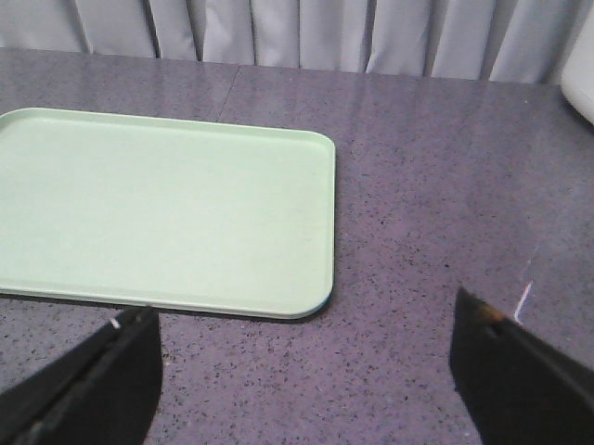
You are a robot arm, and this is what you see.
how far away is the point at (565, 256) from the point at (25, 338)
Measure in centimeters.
Straight line: 42.2 cm.

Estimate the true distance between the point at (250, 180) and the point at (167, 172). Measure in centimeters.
approx 8.3 cm

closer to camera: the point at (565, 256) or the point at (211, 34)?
Pretty sure it's the point at (565, 256).

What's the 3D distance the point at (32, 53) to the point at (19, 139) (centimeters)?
Estimated: 28.0 cm.

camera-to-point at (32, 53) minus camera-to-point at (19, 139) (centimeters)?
Just about 20.4 cm.

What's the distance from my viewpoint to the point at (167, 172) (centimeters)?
Roughly 46.0 cm.

